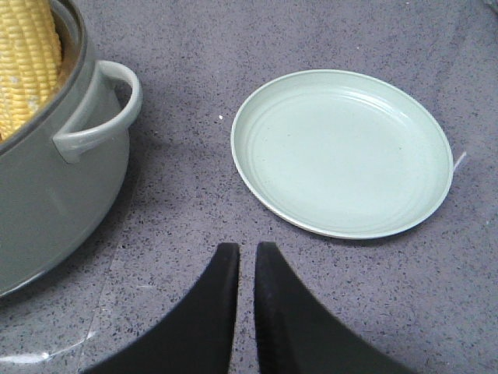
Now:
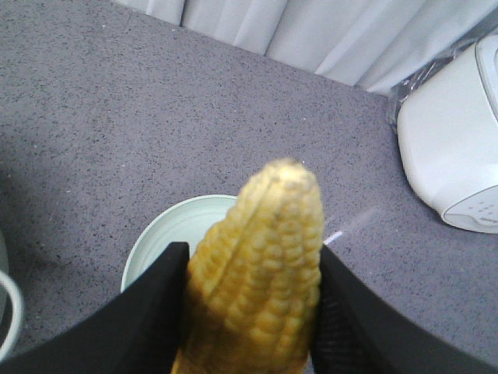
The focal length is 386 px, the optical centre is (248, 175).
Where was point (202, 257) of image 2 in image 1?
moved
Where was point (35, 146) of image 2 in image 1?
[140, 66]
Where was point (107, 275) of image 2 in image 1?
[217, 150]
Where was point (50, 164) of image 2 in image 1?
[154, 76]
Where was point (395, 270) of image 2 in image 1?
out of view
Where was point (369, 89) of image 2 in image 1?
out of view
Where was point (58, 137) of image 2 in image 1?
[158, 58]
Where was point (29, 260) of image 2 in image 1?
[146, 144]
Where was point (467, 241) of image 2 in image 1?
out of view
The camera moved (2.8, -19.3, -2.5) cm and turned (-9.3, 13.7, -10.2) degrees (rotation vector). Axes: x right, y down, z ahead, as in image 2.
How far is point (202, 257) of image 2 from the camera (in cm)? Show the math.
In image 1: it moved, so can't triangulate
Estimated depth ≈ 10.1 cm
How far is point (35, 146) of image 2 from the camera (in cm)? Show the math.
In image 1: (140, 66)
Lens distortion: small
Without the rotation = (140, 66) rotated by (9.3, -13.7, 10.2) degrees = (51, -51)
Parallax in y = -51 - 146 = -197 px
Pixels from centre = -51 - 175 = -226 px
Depth = (focal length × move down - pixels from centre × move ahead) / parallax = (386 × (-19.3) - (-226) × (-2.5)) / (-197) = (-7449.8 - 565) / (-197) = -8014.8 / (-197) = 40.7 cm
